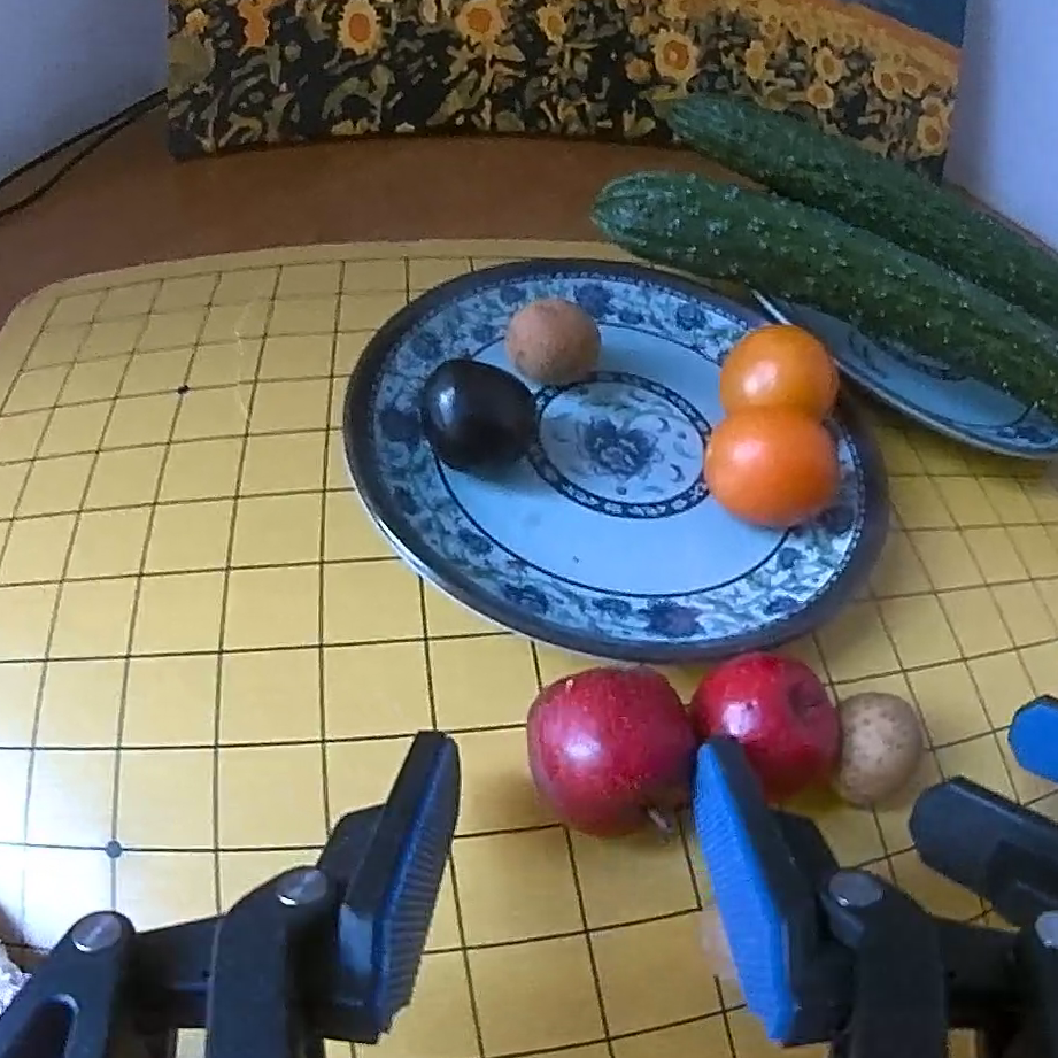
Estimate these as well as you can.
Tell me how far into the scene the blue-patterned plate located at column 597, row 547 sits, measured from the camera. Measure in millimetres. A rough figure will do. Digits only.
168
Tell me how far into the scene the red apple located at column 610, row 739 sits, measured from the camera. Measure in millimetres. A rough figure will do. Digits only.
116
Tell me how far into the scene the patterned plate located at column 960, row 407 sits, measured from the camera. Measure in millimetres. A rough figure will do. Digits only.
230
